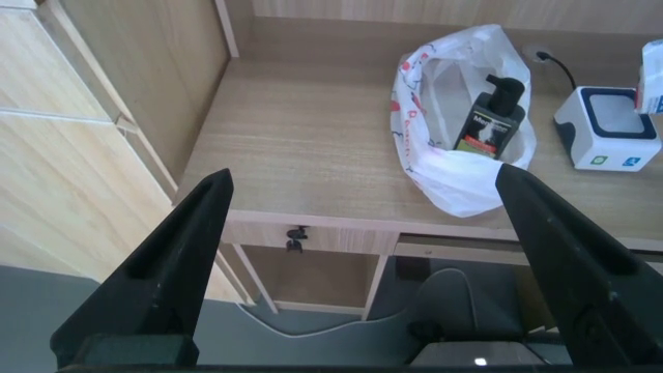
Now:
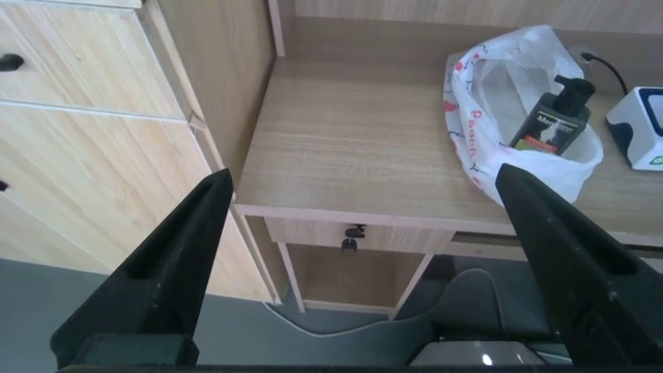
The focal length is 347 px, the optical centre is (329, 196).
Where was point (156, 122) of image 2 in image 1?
[85, 124]
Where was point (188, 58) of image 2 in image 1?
[107, 60]
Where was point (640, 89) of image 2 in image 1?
[583, 89]
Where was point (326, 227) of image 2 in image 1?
[272, 228]
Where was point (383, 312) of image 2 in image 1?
[355, 312]
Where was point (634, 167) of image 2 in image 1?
[576, 166]
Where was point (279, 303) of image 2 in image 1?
[252, 303]
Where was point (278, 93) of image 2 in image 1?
[228, 94]
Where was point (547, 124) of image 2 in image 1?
[483, 124]
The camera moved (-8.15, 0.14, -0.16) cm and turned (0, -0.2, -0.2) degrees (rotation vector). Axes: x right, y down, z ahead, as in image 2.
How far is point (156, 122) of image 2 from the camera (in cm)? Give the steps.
Same point in image 1: (85, 124)
Lens distortion: small
With the camera's turn undone = (85, 124) rotated by (0, 0.2, 0.2) degrees = (87, 123)
Parallax in x = 87 - 156 = -69 px
Pixels from centre = 87 - 329 = -242 px
Depth = (focal length * move right - pixels from centre * move ahead) / parallax = (347 * (-8.15) - (-242) * (-0.16)) / (-69) = (-2828.05 - 38.72) / (-69) = -2866.77 / (-69) = 41.5 cm
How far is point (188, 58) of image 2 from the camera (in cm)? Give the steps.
Same point in image 1: (107, 60)
Lens distortion: small
With the camera's turn undone = (107, 60) rotated by (0, 0.2, 0.2) degrees = (109, 60)
Parallax in x = 109 - 188 = -79 px
Pixels from centre = 109 - 329 = -220 px
Depth = (focal length * move right - pixels from centre * move ahead) / parallax = (347 * (-8.15) - (-220) * (-0.16)) / (-79) = (-2828.05 - 35.2) / (-79) = -2863.25 / (-79) = 36.2 cm
